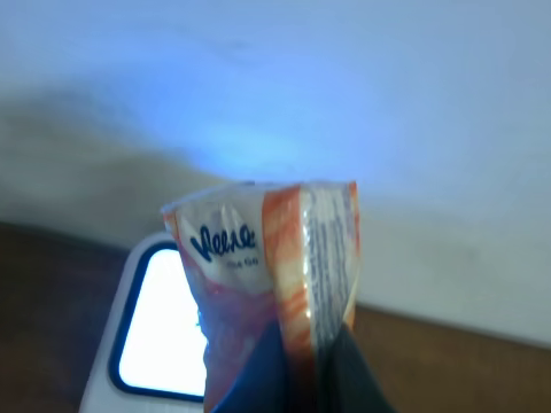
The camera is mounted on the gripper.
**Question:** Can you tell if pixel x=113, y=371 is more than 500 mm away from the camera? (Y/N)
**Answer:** N.

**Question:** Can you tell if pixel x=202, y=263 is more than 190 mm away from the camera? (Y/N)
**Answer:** N.

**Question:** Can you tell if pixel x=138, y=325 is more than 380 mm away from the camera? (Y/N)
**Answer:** N.

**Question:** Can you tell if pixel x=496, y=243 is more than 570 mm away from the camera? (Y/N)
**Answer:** N.

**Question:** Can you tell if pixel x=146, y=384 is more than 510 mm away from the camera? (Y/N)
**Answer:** N.

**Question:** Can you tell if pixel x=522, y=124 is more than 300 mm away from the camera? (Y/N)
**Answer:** N.

